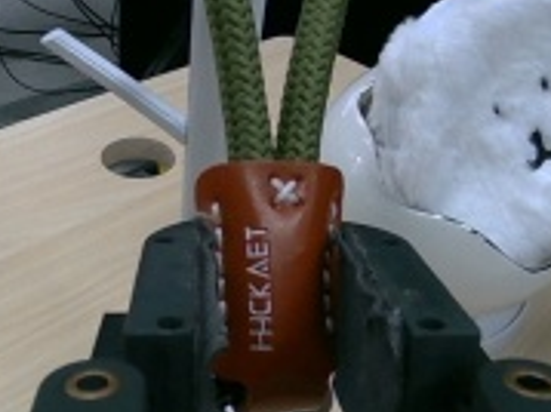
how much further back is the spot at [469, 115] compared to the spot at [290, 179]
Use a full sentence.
How much farther the spot at [469, 115] is than the spot at [290, 179] from the camera: 192 mm.
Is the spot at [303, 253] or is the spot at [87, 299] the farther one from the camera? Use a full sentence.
Between the spot at [303, 253] and the spot at [87, 299], the more distant from the lens is the spot at [87, 299].
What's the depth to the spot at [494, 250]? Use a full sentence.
Relative to the camera, the spot at [494, 250] sits at a depth of 279 mm.
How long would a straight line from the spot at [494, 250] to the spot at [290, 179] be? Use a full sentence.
The 3D distance between the spot at [494, 250] and the spot at [290, 179] comes to 204 mm.
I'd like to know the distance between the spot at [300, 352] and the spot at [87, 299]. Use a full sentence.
The 3D distance between the spot at [300, 352] and the spot at [87, 299] comes to 262 mm.
